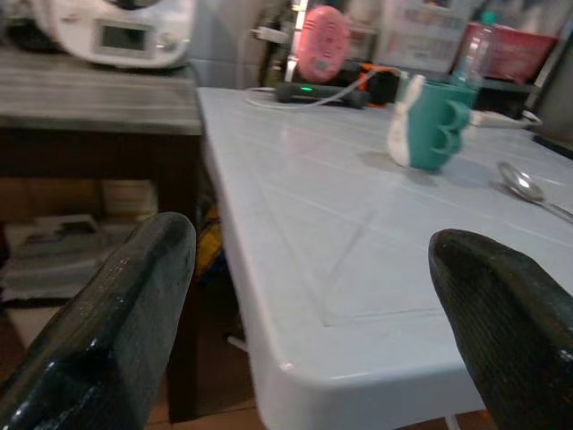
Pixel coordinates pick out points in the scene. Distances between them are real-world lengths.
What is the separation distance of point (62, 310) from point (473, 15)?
1.076 meters

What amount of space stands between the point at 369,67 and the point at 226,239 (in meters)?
0.669

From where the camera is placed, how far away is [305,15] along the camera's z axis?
2.500 ft

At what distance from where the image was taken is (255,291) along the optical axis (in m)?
0.204

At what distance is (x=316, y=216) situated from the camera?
29.5 centimetres

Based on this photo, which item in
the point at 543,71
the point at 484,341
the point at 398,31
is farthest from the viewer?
the point at 543,71

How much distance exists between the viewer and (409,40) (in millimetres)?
870

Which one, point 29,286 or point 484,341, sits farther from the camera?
point 29,286

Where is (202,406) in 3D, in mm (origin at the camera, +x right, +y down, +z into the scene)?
(-213, 471, 892)

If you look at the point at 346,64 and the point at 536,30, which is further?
the point at 536,30

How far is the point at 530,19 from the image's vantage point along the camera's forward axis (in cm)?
94.0

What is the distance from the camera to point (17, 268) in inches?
34.17

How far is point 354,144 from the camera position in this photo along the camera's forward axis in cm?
51.0

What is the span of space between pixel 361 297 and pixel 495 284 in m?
0.139

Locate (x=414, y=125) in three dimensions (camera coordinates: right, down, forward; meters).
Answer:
(0.136, -0.096, 0.397)

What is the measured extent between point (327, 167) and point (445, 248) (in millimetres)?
321

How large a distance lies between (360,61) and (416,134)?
0.559 metres

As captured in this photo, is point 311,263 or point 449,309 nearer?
point 449,309

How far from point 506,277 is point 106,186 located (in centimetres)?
110.7

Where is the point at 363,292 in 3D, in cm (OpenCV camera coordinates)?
(4.3, 4.6, 21.3)

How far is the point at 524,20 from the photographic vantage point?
0.940 metres

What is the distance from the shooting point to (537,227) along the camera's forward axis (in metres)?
0.332

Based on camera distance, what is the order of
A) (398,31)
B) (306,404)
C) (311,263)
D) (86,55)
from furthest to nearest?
(398,31) → (86,55) → (311,263) → (306,404)
